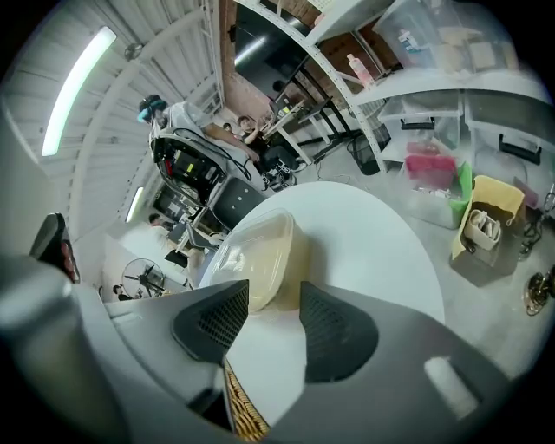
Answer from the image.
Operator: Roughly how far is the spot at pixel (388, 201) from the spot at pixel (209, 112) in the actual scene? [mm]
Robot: roughly 4972 millimeters
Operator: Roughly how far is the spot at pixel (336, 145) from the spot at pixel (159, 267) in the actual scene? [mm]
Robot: roughly 5531 millimeters
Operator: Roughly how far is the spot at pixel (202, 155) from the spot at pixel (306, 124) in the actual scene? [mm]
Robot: roughly 1999 millimeters
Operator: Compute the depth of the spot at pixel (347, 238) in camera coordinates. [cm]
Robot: Estimated at 12.9 centimeters.
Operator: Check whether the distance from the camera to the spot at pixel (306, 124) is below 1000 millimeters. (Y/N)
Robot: N
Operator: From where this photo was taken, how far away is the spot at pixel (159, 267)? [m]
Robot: I'd say 3.361 meters.
